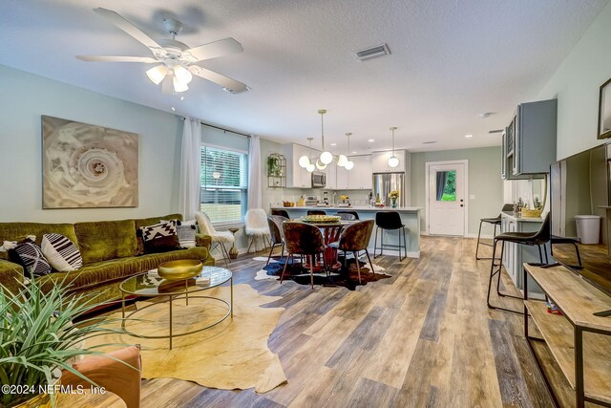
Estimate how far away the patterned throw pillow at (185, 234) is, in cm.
389.6
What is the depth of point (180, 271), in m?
2.363
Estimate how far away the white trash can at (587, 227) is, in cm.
157.1
